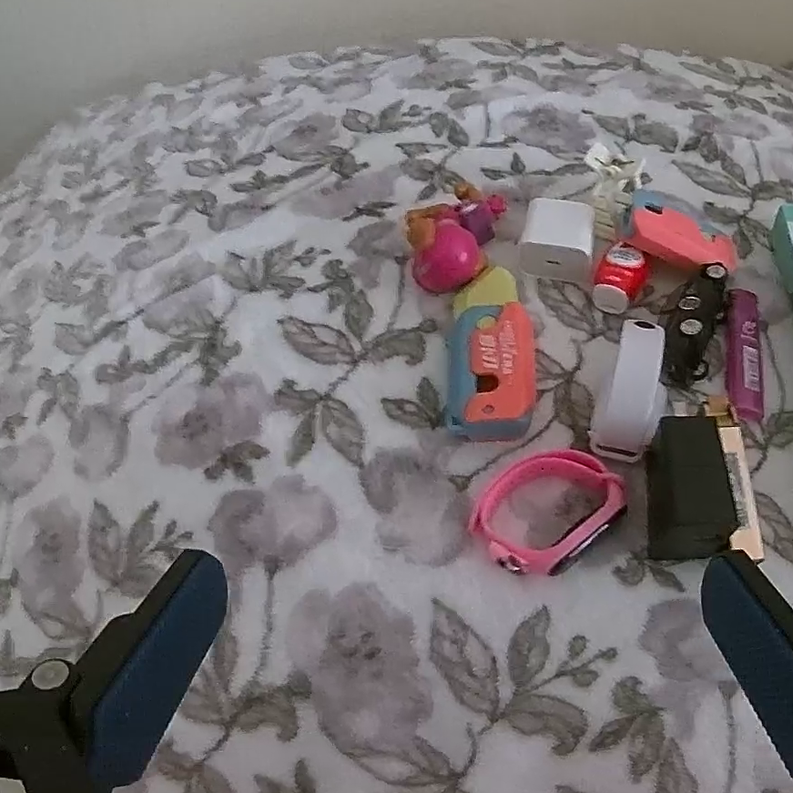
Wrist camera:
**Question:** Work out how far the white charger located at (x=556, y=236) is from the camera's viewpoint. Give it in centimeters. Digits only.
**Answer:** 30.0

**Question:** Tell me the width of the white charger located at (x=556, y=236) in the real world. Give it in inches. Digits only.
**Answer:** 1.6

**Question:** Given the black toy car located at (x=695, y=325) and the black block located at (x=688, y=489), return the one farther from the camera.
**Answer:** black toy car

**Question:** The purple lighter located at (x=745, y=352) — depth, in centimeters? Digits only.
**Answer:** 26.6

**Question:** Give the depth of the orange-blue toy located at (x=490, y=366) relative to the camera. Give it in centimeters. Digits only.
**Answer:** 26.5

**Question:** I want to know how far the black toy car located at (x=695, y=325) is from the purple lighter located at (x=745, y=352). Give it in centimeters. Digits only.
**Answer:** 4.0

